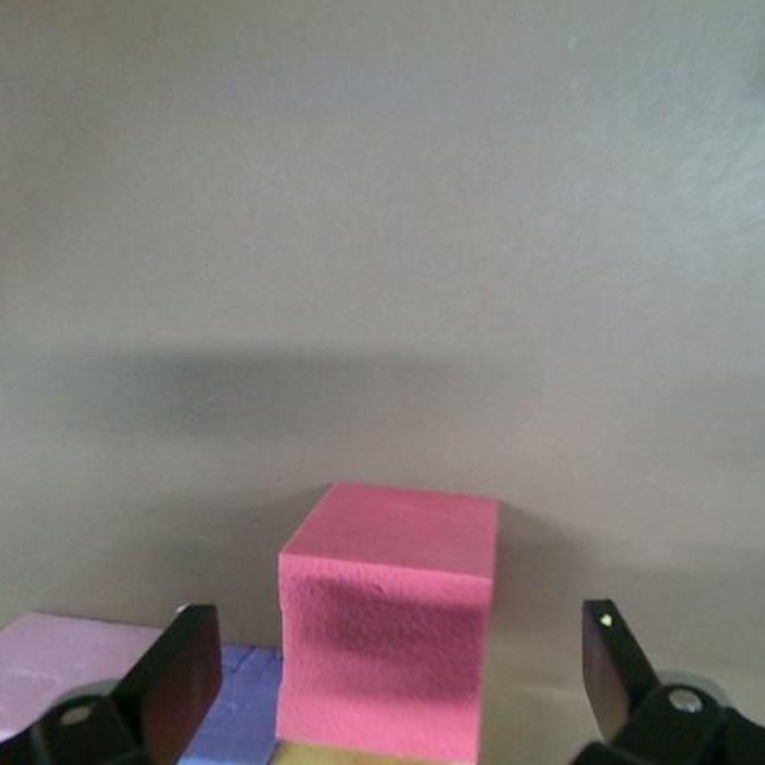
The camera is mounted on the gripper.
If this picture were rotated 180 degrees, would the blue block at (236, 732) end up to the right or left of the red block at (388, 566)?
=> Right
To bring the blue block at (236, 732) to the middle of the view, should the viewport pan left or right?
=> Left
If objects in the photo were listed from top to bottom, which of the red block at (388, 566) or the blue block at (236, 732) would come later?
=> The blue block
